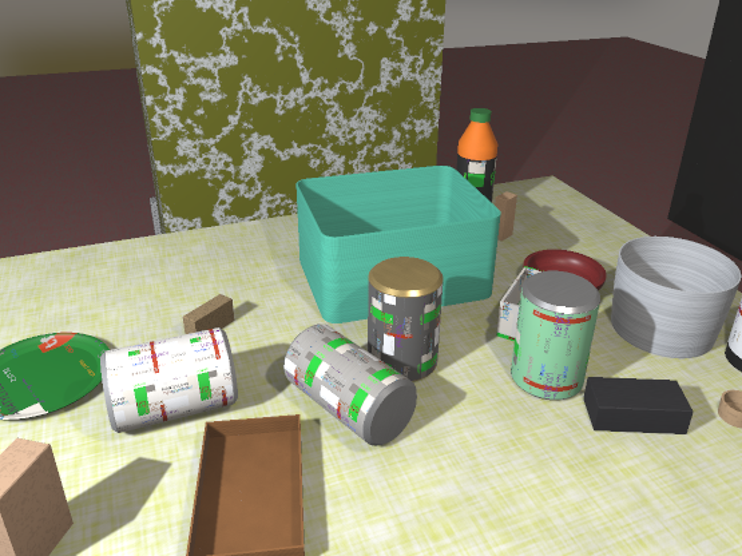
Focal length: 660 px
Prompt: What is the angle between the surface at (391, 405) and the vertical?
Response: 0°.

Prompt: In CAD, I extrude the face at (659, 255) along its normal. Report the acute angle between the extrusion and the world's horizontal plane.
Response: 3°.

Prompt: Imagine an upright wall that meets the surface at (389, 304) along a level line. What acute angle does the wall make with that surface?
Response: 0°.

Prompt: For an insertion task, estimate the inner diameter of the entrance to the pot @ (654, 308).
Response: 12cm.

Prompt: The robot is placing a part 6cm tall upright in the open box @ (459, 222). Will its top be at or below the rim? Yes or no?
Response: Yes.

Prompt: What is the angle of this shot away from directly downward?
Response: 59°.

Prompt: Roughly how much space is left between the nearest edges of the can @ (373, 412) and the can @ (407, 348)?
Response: 2cm.

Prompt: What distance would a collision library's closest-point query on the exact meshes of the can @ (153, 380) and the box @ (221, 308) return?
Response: 6cm.

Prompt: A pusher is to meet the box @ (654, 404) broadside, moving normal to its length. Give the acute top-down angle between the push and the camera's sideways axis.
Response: 87°.

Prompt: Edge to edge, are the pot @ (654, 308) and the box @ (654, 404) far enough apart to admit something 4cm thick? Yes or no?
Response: Yes.

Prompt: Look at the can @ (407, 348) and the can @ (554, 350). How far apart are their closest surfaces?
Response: 8cm.

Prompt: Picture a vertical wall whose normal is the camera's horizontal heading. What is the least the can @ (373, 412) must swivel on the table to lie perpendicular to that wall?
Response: 43°.

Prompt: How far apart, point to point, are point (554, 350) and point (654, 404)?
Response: 10cm.

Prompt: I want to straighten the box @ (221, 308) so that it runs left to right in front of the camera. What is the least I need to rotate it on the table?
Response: 56°.

